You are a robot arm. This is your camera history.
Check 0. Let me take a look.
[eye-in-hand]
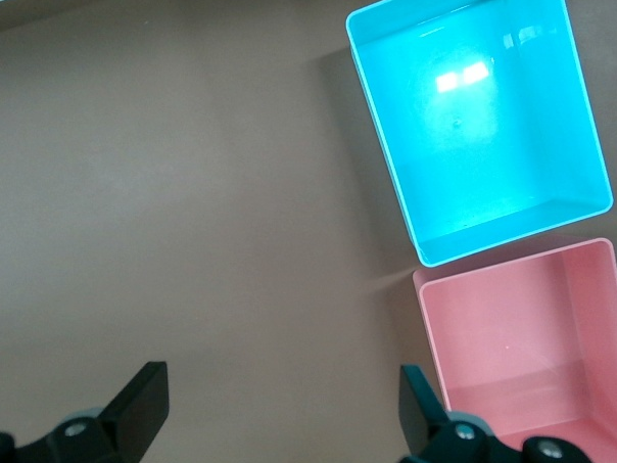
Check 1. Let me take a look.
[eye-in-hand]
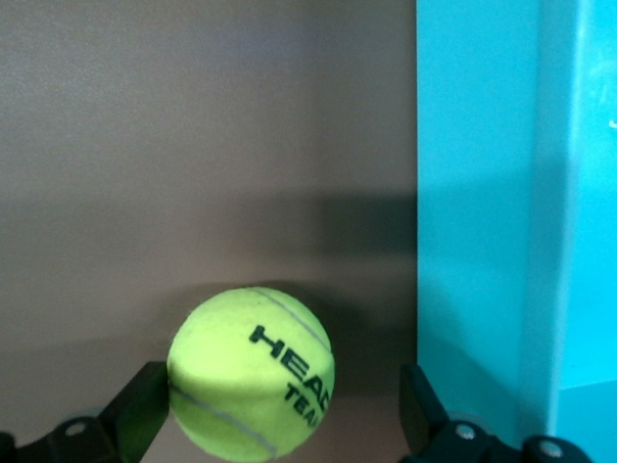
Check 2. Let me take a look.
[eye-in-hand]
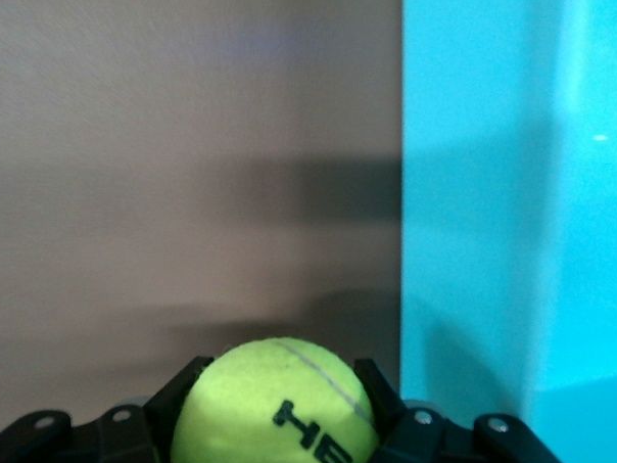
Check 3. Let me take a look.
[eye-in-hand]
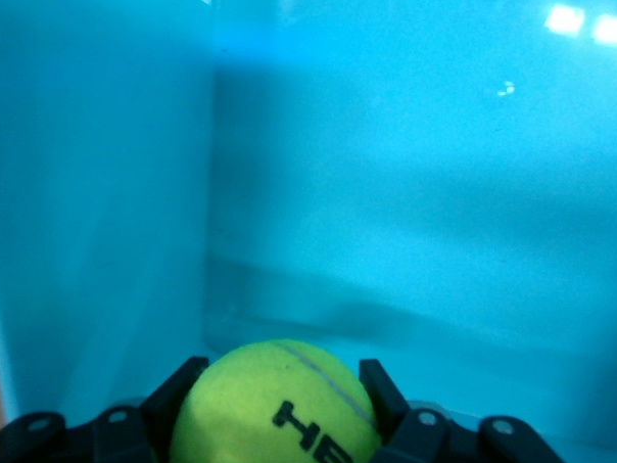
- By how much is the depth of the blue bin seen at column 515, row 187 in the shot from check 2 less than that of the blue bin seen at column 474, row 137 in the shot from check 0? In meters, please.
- 0.434 m
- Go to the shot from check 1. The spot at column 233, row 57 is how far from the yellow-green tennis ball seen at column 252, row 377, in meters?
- 0.124 m
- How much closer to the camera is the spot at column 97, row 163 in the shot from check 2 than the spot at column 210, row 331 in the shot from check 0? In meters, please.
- 0.468 m
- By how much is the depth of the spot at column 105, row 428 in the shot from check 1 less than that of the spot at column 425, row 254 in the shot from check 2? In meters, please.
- 0.060 m
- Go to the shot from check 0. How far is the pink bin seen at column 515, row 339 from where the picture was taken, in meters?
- 0.591 m
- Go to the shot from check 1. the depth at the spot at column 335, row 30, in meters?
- 0.167 m
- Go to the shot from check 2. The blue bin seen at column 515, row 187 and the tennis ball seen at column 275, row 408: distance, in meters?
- 0.099 m
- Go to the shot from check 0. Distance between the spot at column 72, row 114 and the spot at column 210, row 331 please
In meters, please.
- 0.390 m
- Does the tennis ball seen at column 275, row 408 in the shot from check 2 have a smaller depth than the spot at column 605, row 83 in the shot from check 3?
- yes
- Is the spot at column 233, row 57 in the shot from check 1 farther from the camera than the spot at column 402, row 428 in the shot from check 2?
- yes
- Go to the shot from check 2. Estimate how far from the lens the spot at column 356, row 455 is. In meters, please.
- 0.105 m
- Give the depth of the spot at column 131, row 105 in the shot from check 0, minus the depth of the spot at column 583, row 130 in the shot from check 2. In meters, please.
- 0.395 m
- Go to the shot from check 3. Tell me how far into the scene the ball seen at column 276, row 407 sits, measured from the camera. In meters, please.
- 0.106 m
